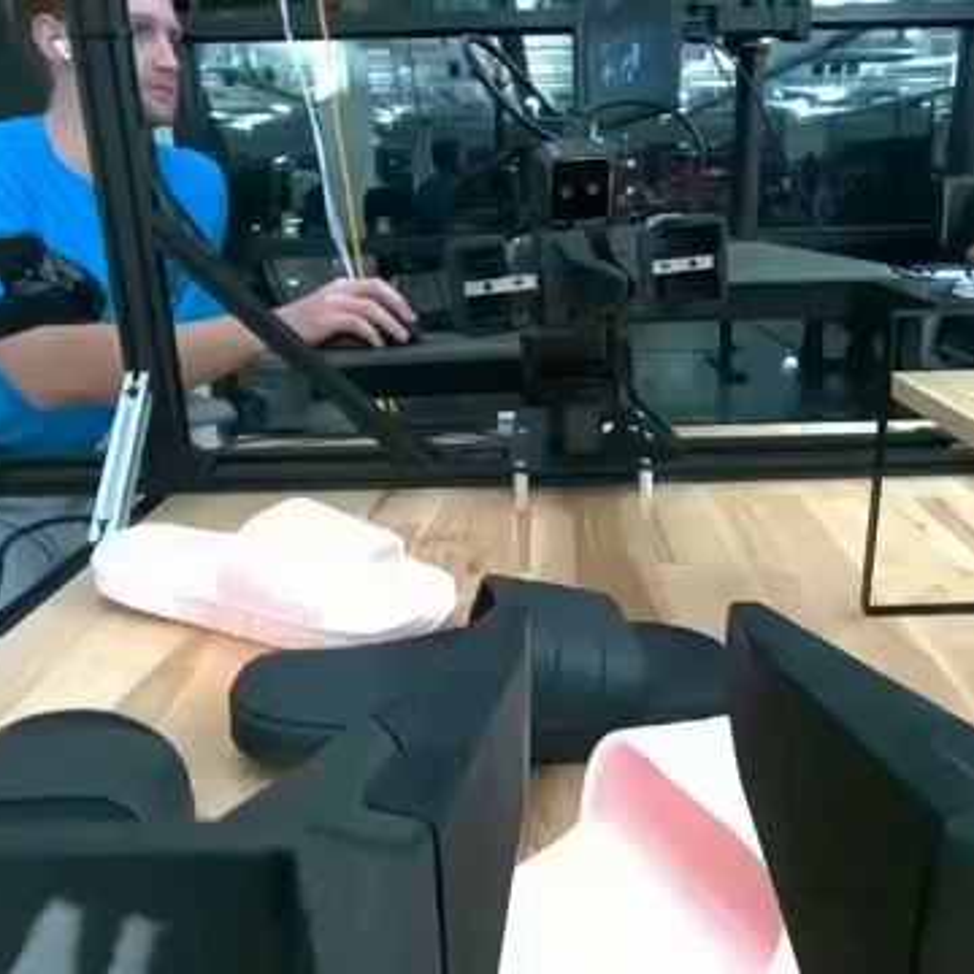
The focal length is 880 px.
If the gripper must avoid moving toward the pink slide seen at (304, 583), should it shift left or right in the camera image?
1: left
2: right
2: right
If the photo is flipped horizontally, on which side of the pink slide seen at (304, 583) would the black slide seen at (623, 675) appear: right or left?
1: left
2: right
1: left
